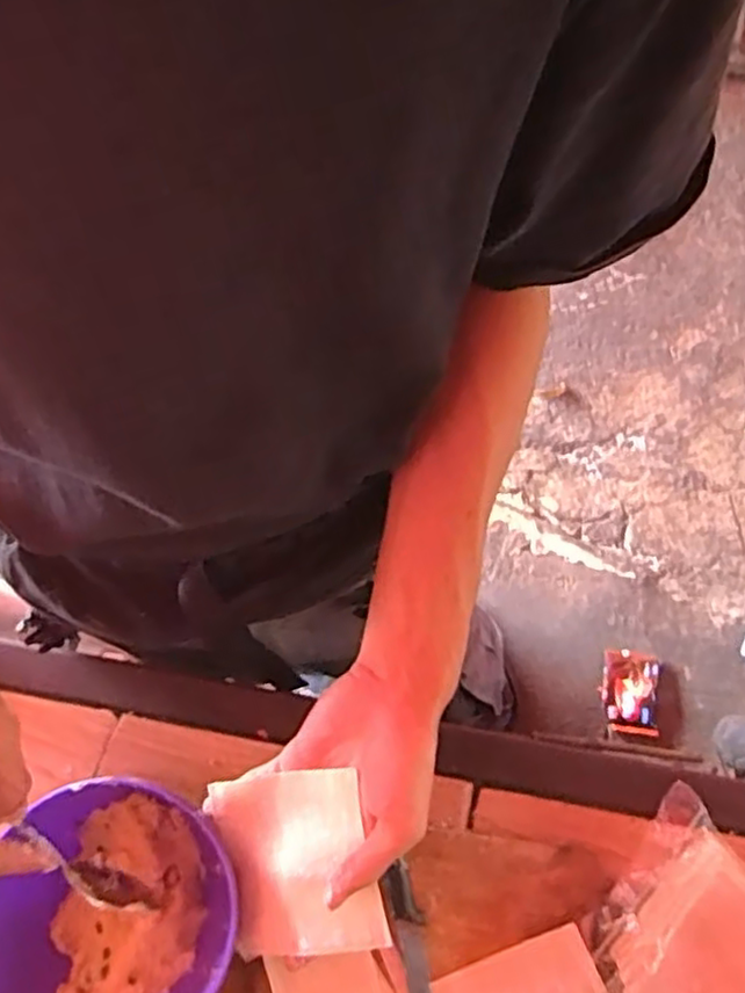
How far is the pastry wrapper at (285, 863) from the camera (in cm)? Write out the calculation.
Edges: (275, 772), (314, 957)
Real size ≈ 11.1 cm
Size in pixels = √((314 - 275)² + (957 - 772)²) = 189 px
Focal length ≈ 780 px
Depth = focal length × real size / size in pixels = 780 × 11.1 / 189 = 45.8 cm
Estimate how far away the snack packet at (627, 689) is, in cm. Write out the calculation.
Edges: (631, 650), (631, 735)
Real size ≈ 14.9 cm
Size in pixels = 735 - 650 = 85 px
Depth = focal length × real size / size in pixels = 780 × 14.9 / 85 = 136.7 cm
